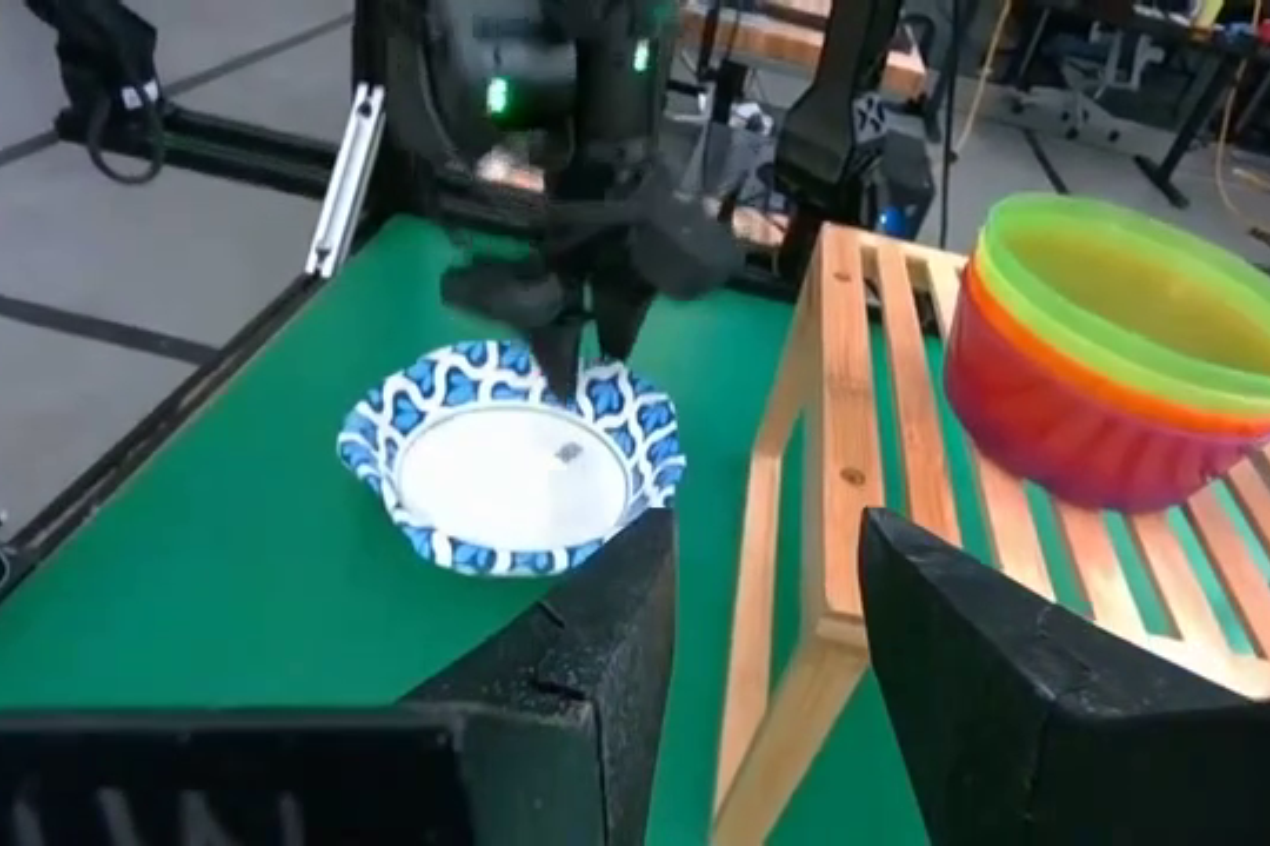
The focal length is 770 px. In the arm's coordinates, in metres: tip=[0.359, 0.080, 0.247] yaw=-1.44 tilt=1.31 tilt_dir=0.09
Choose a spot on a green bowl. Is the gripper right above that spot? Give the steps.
Green bowl: pixel (1127, 285)
Going straight down, the gripper lands: below the picture
Error right in the picture ≈ 0.157 m
Error up in the picture ≈ 0.197 m
Picture right, in the arm's axes = (cos(yaw), sin(yaw)) = (cos(-1.44), sin(-1.44)) = (0.130, -0.991)
Picture up, in the arm's axes = (-sin(yaw), cos(yaw)) = (0.991, 0.130)
Move = error right × picture right + error up × picture up = 0.157 × (0.130, -0.991) + 0.197 × (0.991, 0.130) = (0.216, -0.130) m
Target = tip + move = (0.359, 0.080) + (0.216, -0.130) = (0.575, -0.050) m
Distance to move = √(0.216² + (-0.130)²) = 0.252 m
Lined up (within 0.02 m)? 0.252 ≥ 0.02, so no
